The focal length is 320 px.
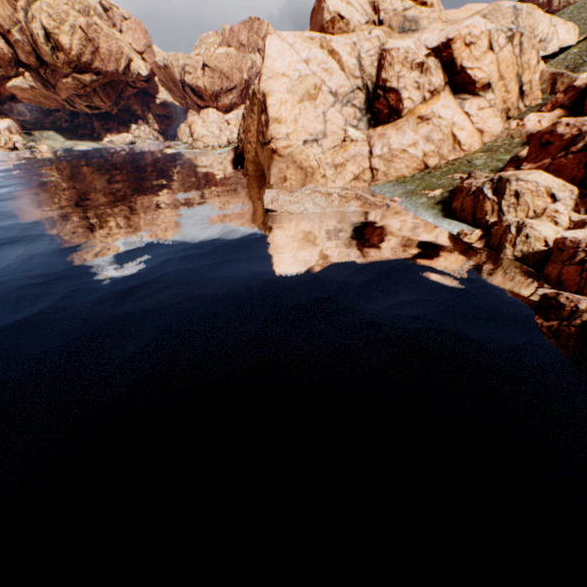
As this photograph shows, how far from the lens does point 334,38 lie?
4664 cm

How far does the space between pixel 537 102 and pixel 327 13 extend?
125 feet

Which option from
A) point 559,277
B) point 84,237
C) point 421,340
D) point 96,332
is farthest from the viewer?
point 84,237

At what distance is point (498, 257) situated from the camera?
21.1m

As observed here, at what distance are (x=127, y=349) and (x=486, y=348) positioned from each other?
14.6 m

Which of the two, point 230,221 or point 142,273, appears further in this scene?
point 230,221

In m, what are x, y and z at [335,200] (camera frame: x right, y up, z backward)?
(4.21, 9.37, -32.04)

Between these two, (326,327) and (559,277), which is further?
(559,277)

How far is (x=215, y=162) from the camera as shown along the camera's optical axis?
61.6 m

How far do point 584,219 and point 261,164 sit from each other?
42122 millimetres

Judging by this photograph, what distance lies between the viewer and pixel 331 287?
17715 millimetres

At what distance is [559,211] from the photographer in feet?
70.6

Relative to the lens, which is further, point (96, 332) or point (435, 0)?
point (435, 0)

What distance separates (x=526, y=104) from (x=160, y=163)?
220ft

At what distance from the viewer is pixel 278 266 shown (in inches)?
798

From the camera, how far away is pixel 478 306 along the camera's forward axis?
51.9 ft

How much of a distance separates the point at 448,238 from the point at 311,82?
3508 cm

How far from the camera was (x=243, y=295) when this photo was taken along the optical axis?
17.1 m

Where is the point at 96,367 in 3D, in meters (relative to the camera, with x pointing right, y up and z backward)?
(-7.45, -2.78, -12.35)

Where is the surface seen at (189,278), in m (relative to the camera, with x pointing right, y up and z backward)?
(-6.09, 0.88, -18.95)

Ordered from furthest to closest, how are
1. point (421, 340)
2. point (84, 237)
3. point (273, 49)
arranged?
point (273, 49)
point (84, 237)
point (421, 340)

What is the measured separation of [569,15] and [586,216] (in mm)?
98722

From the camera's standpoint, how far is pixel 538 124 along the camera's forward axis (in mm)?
42752
